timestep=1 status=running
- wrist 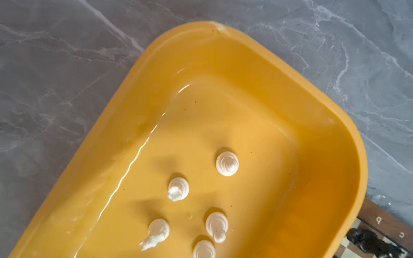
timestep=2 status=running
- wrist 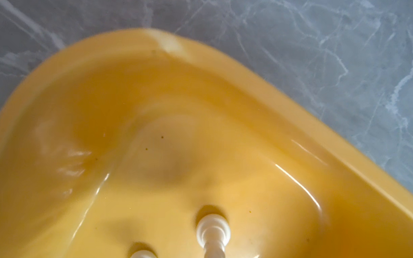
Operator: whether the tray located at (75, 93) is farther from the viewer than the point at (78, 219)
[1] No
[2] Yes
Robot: 1
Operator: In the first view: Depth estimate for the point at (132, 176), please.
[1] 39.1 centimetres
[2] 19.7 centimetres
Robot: 2
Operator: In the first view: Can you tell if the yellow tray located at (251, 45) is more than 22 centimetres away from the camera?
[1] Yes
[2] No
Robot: 2
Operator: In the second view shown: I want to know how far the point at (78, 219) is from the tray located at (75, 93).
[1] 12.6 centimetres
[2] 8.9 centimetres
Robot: 2
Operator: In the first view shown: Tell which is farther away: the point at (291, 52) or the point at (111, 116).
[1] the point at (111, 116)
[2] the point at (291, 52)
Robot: 2
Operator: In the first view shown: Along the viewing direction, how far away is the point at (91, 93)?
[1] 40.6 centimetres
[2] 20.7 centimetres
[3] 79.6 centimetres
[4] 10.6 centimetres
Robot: 2
